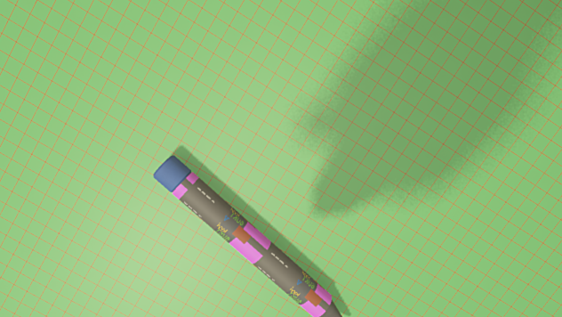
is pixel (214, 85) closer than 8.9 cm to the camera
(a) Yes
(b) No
b

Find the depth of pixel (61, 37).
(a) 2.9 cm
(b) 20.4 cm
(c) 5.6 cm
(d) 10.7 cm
b

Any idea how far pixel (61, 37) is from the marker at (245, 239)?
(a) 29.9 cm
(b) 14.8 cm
b

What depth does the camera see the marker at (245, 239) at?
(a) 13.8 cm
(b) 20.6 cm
b

